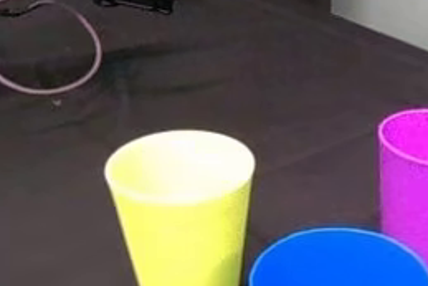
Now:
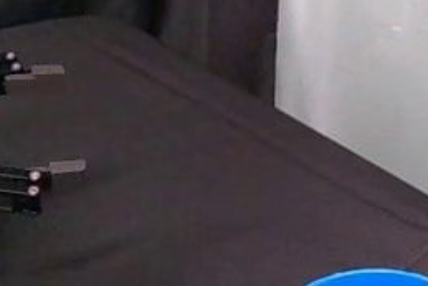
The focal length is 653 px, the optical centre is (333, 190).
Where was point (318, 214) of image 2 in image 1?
[374, 71]
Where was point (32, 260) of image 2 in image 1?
[149, 86]
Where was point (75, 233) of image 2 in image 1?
[180, 75]
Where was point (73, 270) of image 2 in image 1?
[182, 93]
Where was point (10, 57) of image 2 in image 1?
out of view
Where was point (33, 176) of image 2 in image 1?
out of view
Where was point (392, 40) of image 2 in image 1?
out of view
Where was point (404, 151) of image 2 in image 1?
out of view
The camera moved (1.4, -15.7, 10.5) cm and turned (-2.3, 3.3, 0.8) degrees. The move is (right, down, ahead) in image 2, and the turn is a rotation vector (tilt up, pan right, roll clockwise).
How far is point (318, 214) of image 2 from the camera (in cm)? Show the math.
Match in image 1: (374, 71)
Lens distortion: small
Corrected for the turn = (374, 71) rotated by (2.3, -3.3, -0.8) degrees = (335, 44)
Parallax in y = 44 − 214 = -170 px
Pixels from centre = 44 − 190 = -146 px
Depth = (focal length × move down − pixels from centre × move ahead) / parallax = (653 × (-15.7) − (-146) × 10.5) / (-170) = (-10252.1 − (-1533)) / (-170) = -8719.1 / (-170) = 51.3 cm
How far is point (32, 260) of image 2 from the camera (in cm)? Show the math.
Match in image 1: (149, 86)
Lens distortion: small
Corrected for the turn = (149, 86) rotated by (2.3, -3.3, -0.8) degrees = (105, 60)
Parallax in y = 60 − 260 = -200 px
Pixels from centre = 60 − 190 = -130 px
Depth = (focal length × move down − pixels from centre × move ahead) / parallax = (653 × (-15.7) − (-130) × 10.5) / (-200) = (-10252.1 − (-1365)) / (-200) = -8887.1 / (-200) = 44.4 cm
